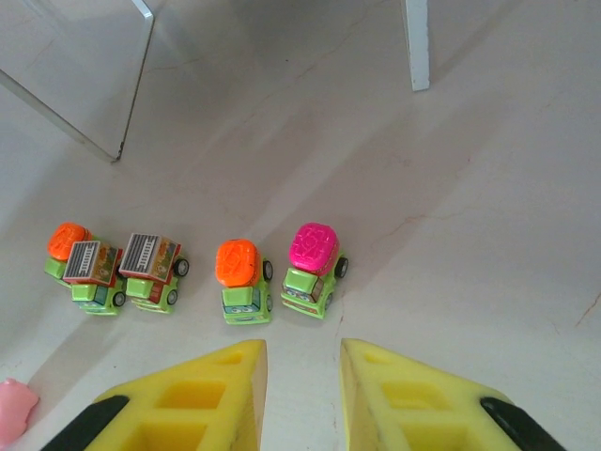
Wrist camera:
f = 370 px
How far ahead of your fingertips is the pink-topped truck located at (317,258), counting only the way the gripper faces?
11.0 centimetres ahead.
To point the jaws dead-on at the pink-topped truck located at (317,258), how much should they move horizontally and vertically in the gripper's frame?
Shift 0.8 centimetres to the right and 3.9 centimetres down.
